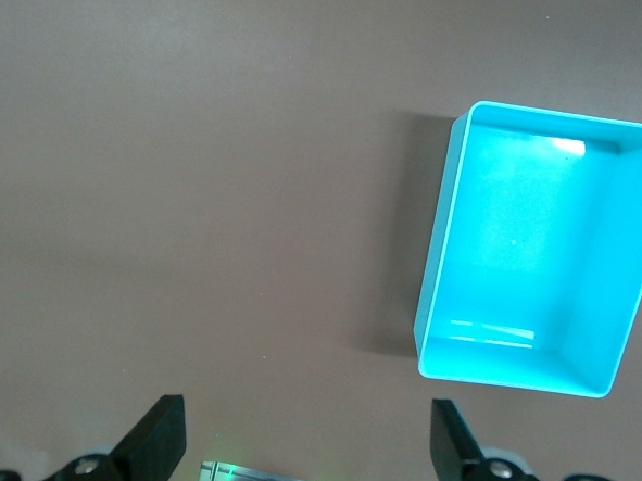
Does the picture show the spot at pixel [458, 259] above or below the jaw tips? In the picture, the spot at pixel [458, 259] is above the jaw tips.
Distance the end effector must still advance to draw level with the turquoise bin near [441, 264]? I'd say 296 millimetres.
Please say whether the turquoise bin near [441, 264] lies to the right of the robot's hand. yes
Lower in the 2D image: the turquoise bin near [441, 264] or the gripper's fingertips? In the 2D image, the gripper's fingertips appear lower than the turquoise bin near [441, 264].
